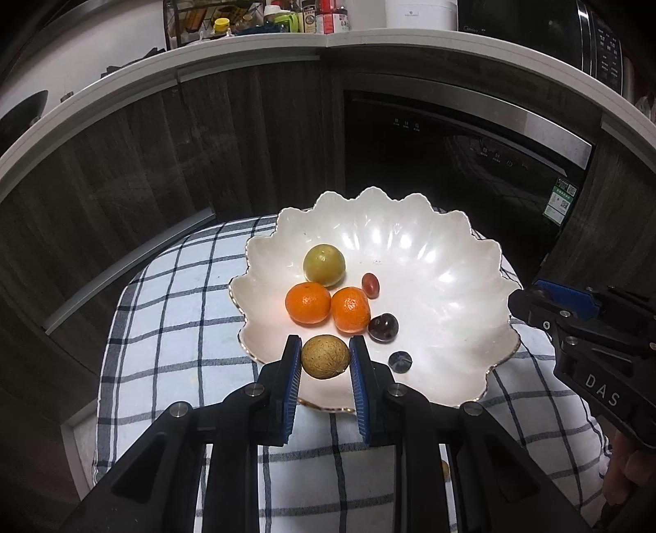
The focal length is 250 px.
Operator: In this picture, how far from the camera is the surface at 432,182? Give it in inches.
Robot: Approximately 20 in.
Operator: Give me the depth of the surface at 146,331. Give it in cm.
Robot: Looks like 26 cm.
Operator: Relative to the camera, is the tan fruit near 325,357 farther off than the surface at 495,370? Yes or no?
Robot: No.
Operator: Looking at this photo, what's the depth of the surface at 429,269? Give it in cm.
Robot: The depth is 30 cm.
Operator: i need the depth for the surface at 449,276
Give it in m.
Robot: 0.28 m or so.
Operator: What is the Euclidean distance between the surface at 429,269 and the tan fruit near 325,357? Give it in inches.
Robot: About 9 in.
